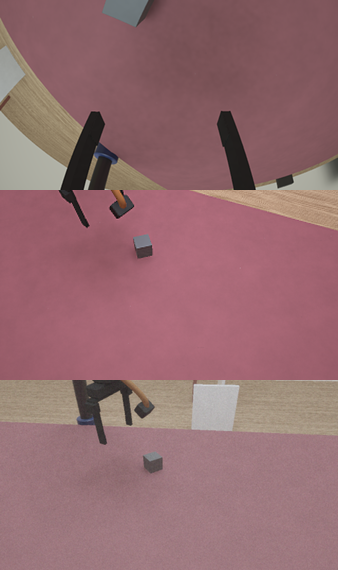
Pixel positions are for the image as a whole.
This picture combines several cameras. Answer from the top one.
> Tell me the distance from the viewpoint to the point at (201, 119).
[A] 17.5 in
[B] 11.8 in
B
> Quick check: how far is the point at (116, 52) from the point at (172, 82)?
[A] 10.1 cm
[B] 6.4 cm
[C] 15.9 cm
A
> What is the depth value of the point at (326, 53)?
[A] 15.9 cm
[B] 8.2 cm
A
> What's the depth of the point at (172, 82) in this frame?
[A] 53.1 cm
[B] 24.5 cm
B
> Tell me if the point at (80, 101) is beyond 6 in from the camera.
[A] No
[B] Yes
B
